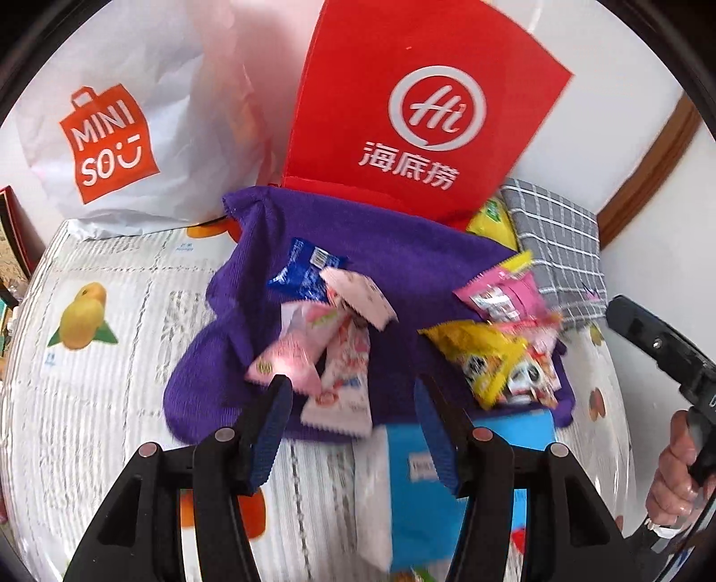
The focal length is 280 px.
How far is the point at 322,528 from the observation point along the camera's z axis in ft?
0.451

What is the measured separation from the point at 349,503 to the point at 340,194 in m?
0.261

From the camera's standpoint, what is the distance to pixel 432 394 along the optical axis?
0.099 m

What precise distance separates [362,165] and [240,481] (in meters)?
0.247

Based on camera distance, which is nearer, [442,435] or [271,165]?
[442,435]

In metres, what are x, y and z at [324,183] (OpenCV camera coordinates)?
(-0.027, -0.121, 0.240)

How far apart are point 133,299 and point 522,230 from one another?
0.442m

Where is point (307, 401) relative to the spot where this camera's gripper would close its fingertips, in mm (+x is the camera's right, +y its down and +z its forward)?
(-26, 17, 21)

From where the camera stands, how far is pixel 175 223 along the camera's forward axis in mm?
211

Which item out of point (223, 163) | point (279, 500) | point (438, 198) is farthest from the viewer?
point (438, 198)

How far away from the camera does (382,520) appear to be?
0.370ft

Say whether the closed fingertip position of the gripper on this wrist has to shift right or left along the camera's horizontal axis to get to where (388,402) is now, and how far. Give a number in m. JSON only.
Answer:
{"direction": "right", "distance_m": 0.026}

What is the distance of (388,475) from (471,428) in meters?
0.064

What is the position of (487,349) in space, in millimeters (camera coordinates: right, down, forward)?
(104, 30, 194)

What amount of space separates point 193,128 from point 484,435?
23.3 cm

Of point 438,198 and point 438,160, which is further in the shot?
point 438,198

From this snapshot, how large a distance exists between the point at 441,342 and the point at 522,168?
0.352m

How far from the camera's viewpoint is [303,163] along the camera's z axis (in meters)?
0.220

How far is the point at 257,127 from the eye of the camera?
199mm

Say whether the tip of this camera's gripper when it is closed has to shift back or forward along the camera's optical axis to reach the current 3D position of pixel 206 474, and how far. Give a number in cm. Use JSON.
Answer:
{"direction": "back", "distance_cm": 7.7}

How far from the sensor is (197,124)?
0.136 m

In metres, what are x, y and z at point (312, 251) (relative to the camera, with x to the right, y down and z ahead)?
(-0.035, -0.051, 0.229)

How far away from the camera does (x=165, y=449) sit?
13.1 centimetres

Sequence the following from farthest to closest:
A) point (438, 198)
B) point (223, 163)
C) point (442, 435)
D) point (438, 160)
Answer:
point (438, 198) → point (438, 160) → point (223, 163) → point (442, 435)

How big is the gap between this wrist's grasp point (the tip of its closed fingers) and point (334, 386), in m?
0.030

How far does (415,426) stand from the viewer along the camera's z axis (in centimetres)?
13.8

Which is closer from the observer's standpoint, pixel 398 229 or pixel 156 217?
pixel 156 217
